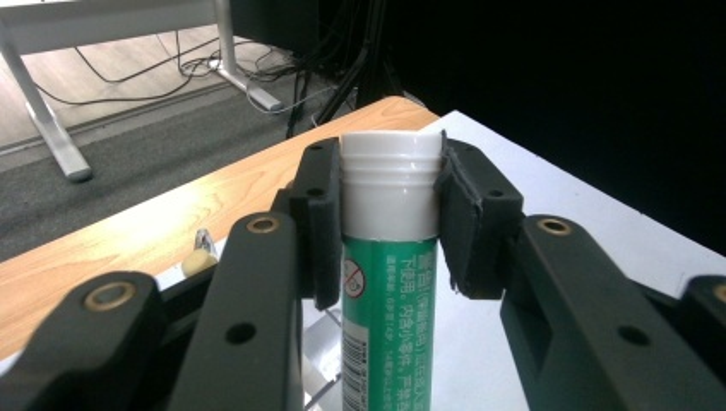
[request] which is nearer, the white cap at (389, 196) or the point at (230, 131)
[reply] The white cap at (389, 196).
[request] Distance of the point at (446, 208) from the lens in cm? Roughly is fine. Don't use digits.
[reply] Ten centimetres.
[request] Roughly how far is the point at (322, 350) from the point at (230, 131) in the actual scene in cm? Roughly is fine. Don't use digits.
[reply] One hundred thirty-six centimetres.
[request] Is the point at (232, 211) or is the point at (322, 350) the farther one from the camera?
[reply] The point at (232, 211).
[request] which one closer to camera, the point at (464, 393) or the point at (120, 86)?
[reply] The point at (464, 393).
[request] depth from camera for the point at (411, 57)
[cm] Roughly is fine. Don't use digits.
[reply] One hundred twenty-seven centimetres.
